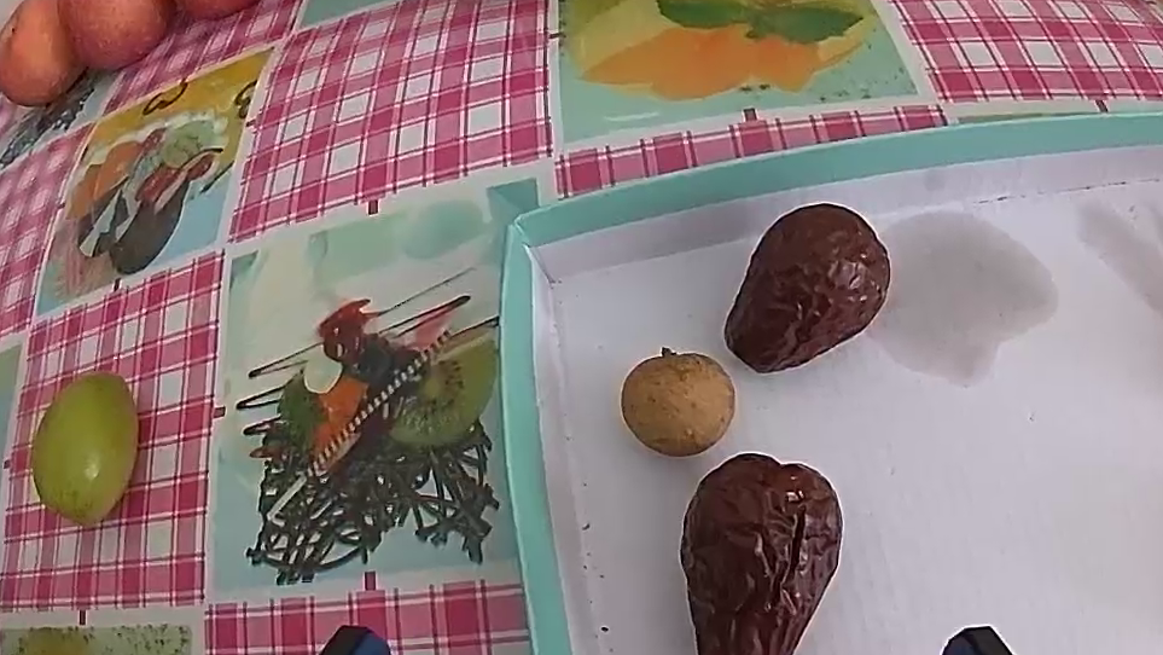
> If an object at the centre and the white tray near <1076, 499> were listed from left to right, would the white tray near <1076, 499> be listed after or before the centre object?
after
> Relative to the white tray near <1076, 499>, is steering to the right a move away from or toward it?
toward
